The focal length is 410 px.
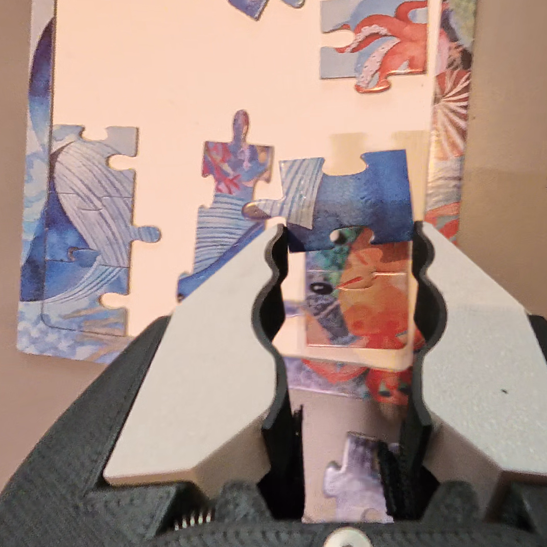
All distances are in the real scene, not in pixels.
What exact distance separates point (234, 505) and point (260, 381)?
23 millimetres

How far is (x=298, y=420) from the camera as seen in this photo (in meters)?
0.191

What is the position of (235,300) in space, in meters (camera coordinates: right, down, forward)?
(-0.007, 0.006, 0.101)

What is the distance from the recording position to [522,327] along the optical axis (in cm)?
8.0

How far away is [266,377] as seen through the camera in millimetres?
79

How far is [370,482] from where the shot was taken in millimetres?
180

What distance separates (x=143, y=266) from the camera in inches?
8.58

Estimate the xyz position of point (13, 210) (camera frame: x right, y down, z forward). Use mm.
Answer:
(-129, -32, 243)

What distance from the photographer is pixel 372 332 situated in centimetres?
17.7

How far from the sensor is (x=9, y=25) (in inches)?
9.41

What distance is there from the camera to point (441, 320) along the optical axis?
87mm

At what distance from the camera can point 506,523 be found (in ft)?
0.189

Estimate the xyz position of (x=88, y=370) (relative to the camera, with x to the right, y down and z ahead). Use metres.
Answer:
(-0.089, 0.049, 0.230)
